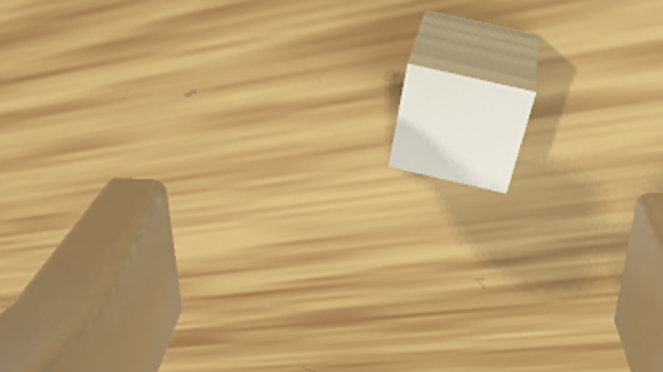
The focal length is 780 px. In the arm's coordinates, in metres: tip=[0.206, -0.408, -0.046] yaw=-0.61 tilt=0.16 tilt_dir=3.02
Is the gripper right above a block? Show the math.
Block: at (465, 101)
Spot straight below the gripper: (440, 91)
Error right in the picture ~ 0.005 m
Error up in the picture ~ -0.002 m
Picture right, in the arm's axes = (cos(yaw), sin(yaw)) = (cos(-0.61), sin(-0.61)) = (0.820, -0.573)
Picture up, in the arm's axes = (-sin(yaw), cos(yaw)) = (0.573, 0.820)
Move = error right * picture right + error up * picture up = 0.005 * (0.820, -0.573) + (-0.002) * (0.573, 0.820) = (0.003, -0.005) m
Goal = tip + move = (0.206, -0.408) + (0.003, -0.005) = (0.209, -0.413) m
Distance to move = sqrt(0.003**2 + (-0.005)**2) = 0.006 m
Lined up (within 0.02 m)? 0.006 < 0.02, so yes
